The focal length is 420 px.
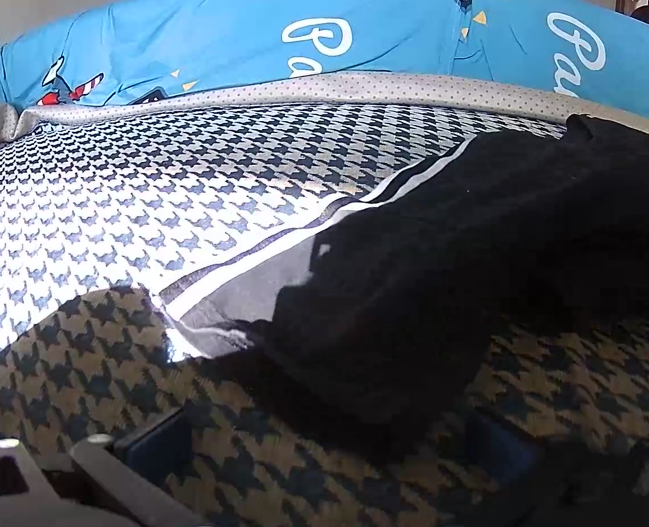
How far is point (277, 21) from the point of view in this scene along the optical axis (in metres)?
0.443

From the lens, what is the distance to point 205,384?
15.8 cm

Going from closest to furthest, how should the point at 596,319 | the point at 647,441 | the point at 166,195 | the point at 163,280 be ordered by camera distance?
the point at 647,441 → the point at 596,319 → the point at 163,280 → the point at 166,195

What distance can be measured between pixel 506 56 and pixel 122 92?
1.538 feet

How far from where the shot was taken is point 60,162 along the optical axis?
37.3 centimetres

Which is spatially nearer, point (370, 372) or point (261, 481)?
point (261, 481)

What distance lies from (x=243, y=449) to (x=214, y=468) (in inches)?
0.48

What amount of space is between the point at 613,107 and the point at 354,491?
20.20 inches

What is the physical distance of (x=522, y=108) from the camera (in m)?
0.412

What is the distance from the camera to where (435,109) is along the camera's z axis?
1.391ft

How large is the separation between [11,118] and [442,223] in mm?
675

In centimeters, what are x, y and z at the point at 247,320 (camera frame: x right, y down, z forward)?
(-3.0, 2.2, 16.4)

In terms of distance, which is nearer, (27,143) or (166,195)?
(166,195)

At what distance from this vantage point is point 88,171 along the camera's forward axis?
1.140ft

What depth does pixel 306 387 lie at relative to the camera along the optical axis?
0.145 m

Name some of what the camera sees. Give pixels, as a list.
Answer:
- black garment [516,241]

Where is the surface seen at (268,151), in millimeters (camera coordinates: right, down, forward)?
(-46, -94, 340)

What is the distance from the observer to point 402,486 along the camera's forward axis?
0.120 metres
